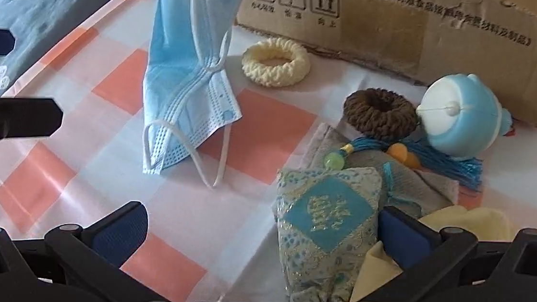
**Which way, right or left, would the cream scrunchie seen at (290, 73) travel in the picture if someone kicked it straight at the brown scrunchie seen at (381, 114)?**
Right

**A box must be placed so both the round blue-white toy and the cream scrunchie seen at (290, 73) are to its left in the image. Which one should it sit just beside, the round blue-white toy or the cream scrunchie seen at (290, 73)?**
The round blue-white toy

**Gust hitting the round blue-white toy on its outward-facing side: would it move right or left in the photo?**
Left

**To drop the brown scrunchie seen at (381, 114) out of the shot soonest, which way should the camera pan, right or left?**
Left

